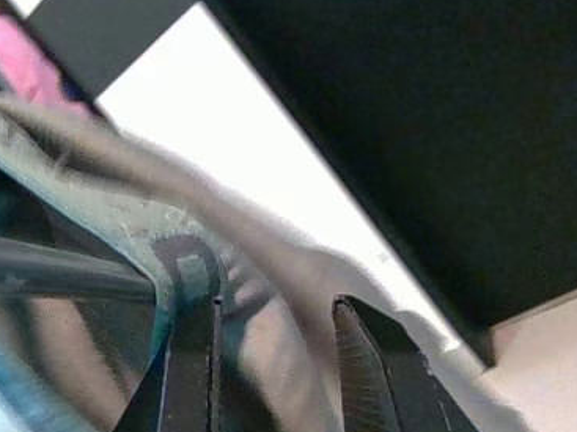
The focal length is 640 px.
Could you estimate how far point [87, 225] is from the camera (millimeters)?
About 105 mm.

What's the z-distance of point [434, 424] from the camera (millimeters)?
Somewhere near 78 mm.

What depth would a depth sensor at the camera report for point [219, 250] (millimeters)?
Roughly 116 mm.

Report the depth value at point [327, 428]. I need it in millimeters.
106 mm.

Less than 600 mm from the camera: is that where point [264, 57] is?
No

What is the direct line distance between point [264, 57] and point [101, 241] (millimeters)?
roughly 1000 mm

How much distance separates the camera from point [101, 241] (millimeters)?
106 mm, roughly.

